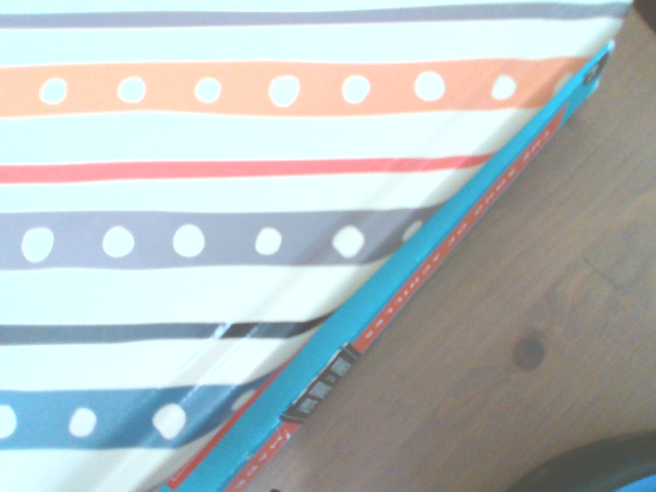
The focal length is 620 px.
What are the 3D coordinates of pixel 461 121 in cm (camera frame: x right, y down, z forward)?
(2.6, -2.3, 12.2)

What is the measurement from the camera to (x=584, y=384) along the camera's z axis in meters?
0.186

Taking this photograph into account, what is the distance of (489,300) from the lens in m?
0.193

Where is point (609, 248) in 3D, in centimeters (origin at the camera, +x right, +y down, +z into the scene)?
(8.7, 0.3, 19.4)

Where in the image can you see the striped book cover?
(227, 205)

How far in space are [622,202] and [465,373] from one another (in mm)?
74

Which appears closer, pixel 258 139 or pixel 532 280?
pixel 258 139

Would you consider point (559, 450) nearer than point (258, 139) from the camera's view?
No

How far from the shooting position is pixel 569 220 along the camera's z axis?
0.197 meters

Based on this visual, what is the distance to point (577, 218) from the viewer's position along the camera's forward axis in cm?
19.7

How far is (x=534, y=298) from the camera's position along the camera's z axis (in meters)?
0.192

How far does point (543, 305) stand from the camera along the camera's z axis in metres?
0.192

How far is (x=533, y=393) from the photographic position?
7.34 inches

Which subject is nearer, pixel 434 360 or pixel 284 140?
pixel 284 140

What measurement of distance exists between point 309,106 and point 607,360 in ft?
0.409

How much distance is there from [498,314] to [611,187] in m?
0.055

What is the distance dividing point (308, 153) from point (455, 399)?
10.1 cm

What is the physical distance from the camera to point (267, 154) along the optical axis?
122 millimetres
